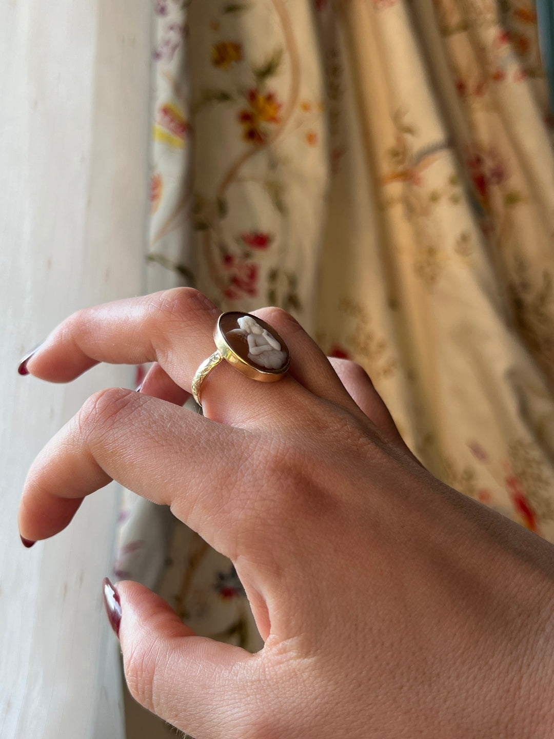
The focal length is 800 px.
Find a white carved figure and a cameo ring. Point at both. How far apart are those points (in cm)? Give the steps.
White carved figure: at (261, 344), depth ≈ 18.2 cm
Cameo ring: at (245, 350), depth ≈ 17.9 cm
Gap across the image ≈ 0.4 cm
Depth gap = 18.2 − 17.9 = 0.3 cm
Total distance = √(gap across the image² + depth gap²) = √(0.4² + 0.3²) = 0.5 cm
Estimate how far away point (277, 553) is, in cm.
15.7
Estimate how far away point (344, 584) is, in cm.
15.6
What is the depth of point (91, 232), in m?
0.234
